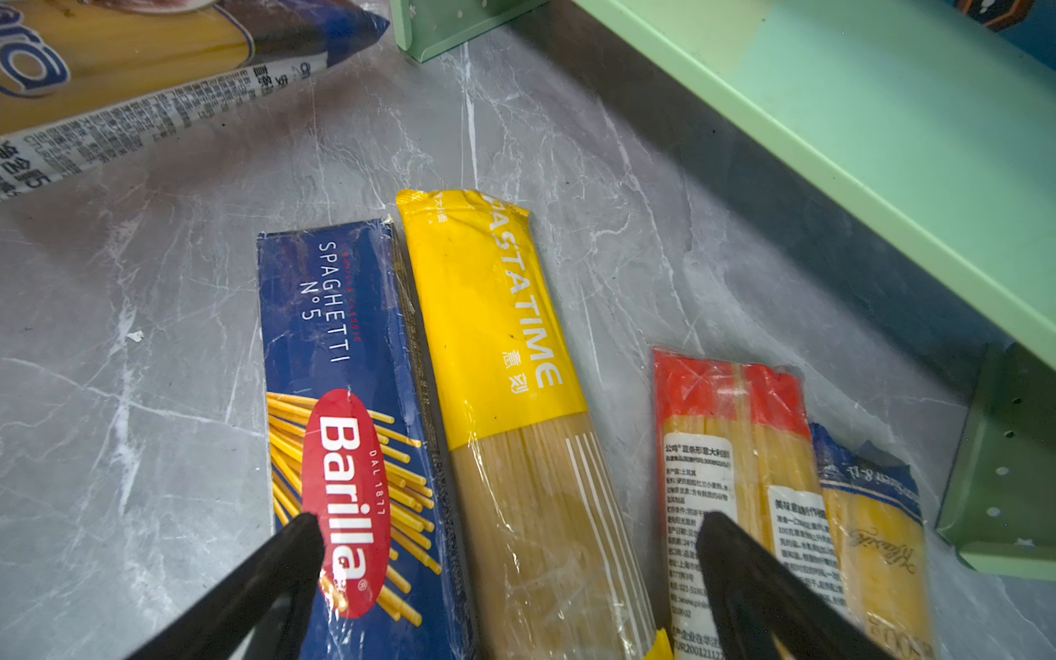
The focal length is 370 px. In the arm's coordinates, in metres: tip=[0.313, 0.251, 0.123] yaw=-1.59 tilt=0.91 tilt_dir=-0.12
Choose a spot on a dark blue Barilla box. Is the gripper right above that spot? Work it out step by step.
Dark blue Barilla box: pixel (342, 400)
Where the gripper would land: (485, 518)
Gap right in the picture ≈ -0.068 m
Gap up in the picture ≈ 0.047 m
Picture right, in the arm's axes = (cos(yaw), sin(yaw)) = (cos(-1.59), sin(-1.59)) = (-0.019, -1.000)
Picture up, in the arm's axes = (-sin(yaw), cos(yaw)) = (1.000, -0.019)
Move = gap right * picture right + gap up * picture up = -0.068 * (-0.019, -1.000) + 0.047 * (1.000, -0.019) = (0.048, 0.067) m
Goal = tip + move = (0.313, 0.251) + (0.048, 0.067) = (0.361, 0.318) m
Distance to move = sqrt(0.048^2 + 0.067^2) = 0.082 m
Lined up (within 0.02 m)? 0.082 >= 0.02, so no
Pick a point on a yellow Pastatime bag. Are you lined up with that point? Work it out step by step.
Yellow Pastatime bag: pixel (496, 342)
Where the gripper would land: (485, 518)
Gap right in the picture ≈ 0.003 m
Gap up in the picture ≈ 0.080 m
Picture right, in the arm's axes = (cos(yaw), sin(yaw)) = (cos(-1.59), sin(-1.59)) = (-0.019, -1.000)
Picture up, in the arm's axes = (-sin(yaw), cos(yaw)) = (1.000, -0.019)
Move = gap right * picture right + gap up * picture up = 0.003 * (-0.019, -1.000) + 0.080 * (1.000, -0.019) = (0.080, -0.005) m
Goal = tip + move = (0.313, 0.251) + (0.080, -0.005) = (0.393, 0.246) m
Distance to move = sqrt(0.080^2 + (-0.005)^2) = 0.080 m
Lined up (within 0.02 m)? 0.080 >= 0.02, so no
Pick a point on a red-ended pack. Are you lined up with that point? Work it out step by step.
Red-ended pack: pixel (737, 435)
Where the gripper would land: (485, 518)
Gap right in the picture ≈ 0.134 m
Gap up in the picture ≈ 0.037 m
Picture right, in the arm's axes = (cos(yaw), sin(yaw)) = (cos(-1.59), sin(-1.59)) = (-0.019, -1.000)
Picture up, in the arm's axes = (-sin(yaw), cos(yaw)) = (1.000, -0.019)
Move = gap right * picture right + gap up * picture up = 0.134 * (-0.019, -1.000) + 0.037 * (1.000, -0.019) = (0.034, -0.135) m
Goal = tip + move = (0.313, 0.251) + (0.034, -0.135) = (0.347, 0.116) m
Distance to move = sqrt(0.034^2 + (-0.135)^2) = 0.139 m
Lined up (within 0.02 m)? 0.139 >= 0.02, so no
